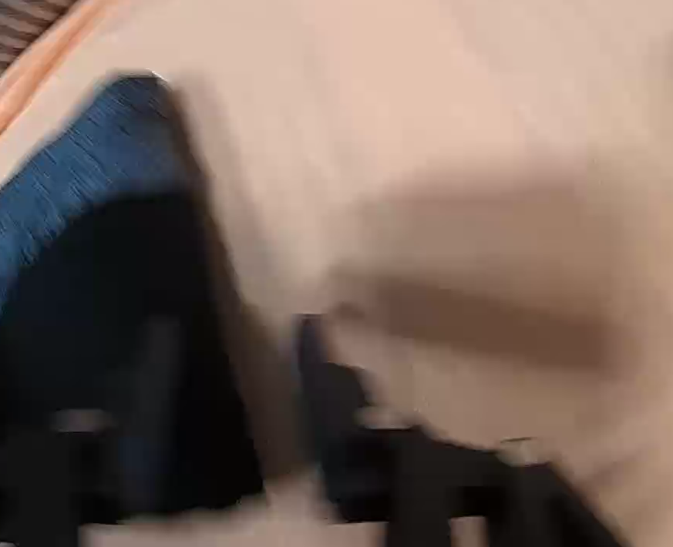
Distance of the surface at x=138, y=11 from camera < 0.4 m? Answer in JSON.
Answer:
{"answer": true}
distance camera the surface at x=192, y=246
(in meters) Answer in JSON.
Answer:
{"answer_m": 0.165}
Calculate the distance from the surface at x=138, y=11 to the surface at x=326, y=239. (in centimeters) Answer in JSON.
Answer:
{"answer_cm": 16.1}
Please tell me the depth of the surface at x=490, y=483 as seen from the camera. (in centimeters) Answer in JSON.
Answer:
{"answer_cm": 7.4}
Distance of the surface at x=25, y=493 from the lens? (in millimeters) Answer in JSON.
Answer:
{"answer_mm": 57}
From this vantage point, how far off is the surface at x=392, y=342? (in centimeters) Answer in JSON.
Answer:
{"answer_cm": 15.8}
